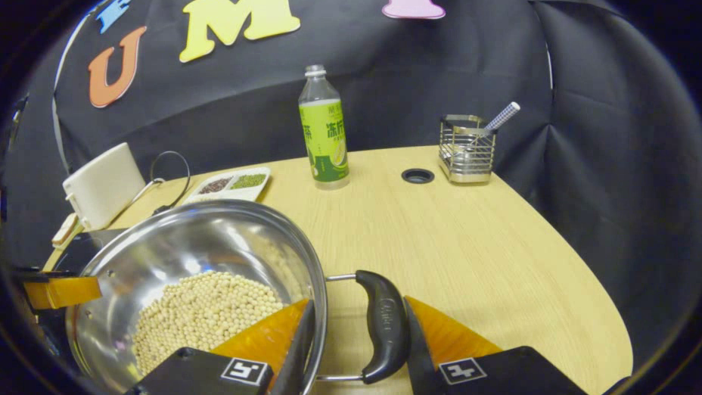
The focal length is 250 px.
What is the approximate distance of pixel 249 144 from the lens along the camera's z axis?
625mm

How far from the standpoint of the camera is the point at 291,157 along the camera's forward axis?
65.4 cm

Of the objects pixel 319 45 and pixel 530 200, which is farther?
pixel 530 200

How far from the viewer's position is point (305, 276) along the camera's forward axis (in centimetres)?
16.6

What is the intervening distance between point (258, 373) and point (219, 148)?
2.303 ft

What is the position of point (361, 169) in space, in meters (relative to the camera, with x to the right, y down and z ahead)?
(0.019, -0.057, 0.442)

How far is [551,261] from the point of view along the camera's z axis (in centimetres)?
19.5

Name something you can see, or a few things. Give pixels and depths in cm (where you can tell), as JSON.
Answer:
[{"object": "green tea bottle", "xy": [324, 128], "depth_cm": 33.3}, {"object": "round wooden table", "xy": [472, 250], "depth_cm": 23.6}, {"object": "wire holder", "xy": [467, 147]}]

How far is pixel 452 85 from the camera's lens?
21.83 inches

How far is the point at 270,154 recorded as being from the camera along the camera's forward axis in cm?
64.6

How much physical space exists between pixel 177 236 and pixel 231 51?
0.585 metres

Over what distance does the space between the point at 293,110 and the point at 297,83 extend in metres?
0.084

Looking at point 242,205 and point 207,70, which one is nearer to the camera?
point 242,205

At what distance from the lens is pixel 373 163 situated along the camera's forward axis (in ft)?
1.512

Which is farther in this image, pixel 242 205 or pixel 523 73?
pixel 523 73

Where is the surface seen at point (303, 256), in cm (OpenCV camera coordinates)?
(-3.3, 4.7, 16.4)

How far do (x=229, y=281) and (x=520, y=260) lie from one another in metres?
0.310

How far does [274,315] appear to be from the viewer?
4.59 inches
